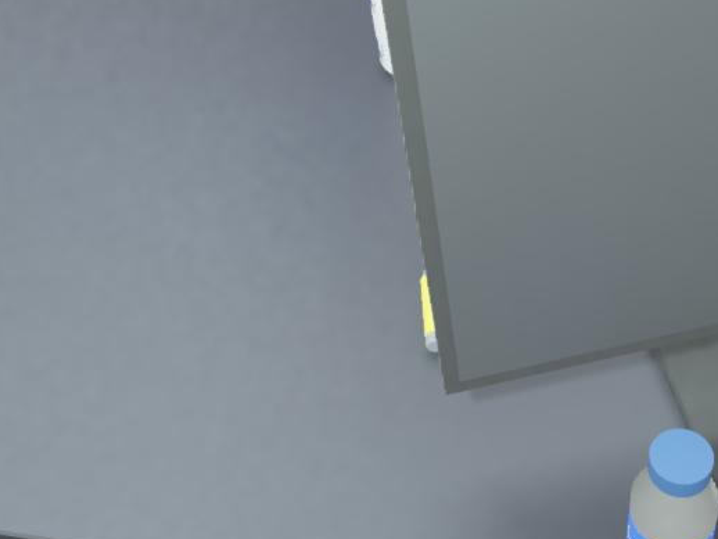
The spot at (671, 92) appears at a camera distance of 0.462 m.
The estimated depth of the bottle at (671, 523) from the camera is 0.515 m.
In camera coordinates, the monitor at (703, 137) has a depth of 0.486 m.
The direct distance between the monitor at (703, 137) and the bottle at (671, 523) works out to 0.187 m.
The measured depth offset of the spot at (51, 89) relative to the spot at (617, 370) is 0.282 m.
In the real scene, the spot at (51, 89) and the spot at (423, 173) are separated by 0.600 m, point to point.
